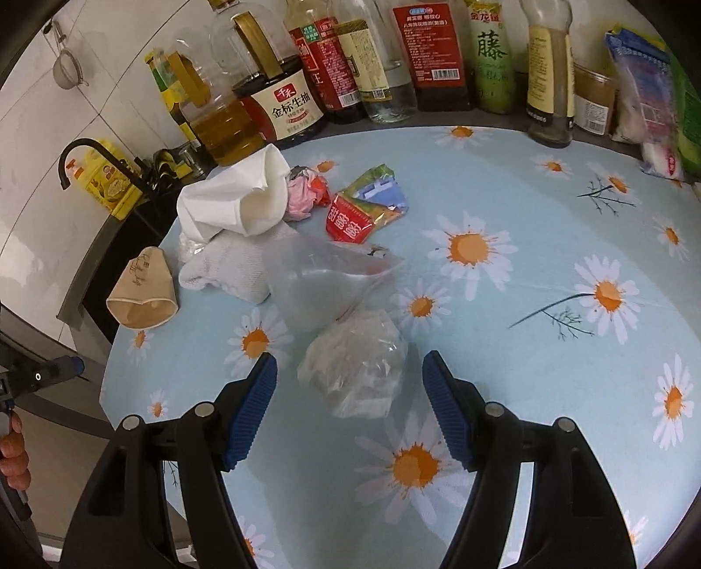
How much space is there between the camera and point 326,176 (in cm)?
25.4

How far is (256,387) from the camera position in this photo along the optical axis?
0.297 ft

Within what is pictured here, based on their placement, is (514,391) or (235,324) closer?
(514,391)

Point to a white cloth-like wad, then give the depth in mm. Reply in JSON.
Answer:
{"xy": [228, 267], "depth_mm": 179}

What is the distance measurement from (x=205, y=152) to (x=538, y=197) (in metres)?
0.505

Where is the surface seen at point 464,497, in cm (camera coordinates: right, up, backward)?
(5.8, -10.3, -9.5)

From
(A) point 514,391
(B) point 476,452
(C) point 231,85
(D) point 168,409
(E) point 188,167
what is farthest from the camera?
(E) point 188,167

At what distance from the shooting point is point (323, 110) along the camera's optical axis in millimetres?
303

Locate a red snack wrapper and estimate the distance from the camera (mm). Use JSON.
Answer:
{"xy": [348, 221], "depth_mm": 187}

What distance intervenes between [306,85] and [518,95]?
0.848 ft

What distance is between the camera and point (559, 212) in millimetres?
149

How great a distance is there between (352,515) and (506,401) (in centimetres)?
10.2

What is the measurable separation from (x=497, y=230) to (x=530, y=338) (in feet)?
0.259

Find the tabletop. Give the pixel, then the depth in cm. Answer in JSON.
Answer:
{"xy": [548, 245], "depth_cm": 14.2}

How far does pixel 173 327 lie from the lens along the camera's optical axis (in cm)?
22.5

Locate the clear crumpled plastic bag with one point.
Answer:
(355, 372)

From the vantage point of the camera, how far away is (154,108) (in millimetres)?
386

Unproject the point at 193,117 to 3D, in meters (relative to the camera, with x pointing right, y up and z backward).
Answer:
(-0.229, 0.257, -0.289)

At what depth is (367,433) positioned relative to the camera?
12.9 centimetres

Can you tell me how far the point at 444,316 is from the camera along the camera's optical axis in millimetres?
148

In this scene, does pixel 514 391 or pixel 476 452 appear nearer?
pixel 476 452

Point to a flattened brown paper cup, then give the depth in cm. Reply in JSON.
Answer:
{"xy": [143, 293], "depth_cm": 21.0}
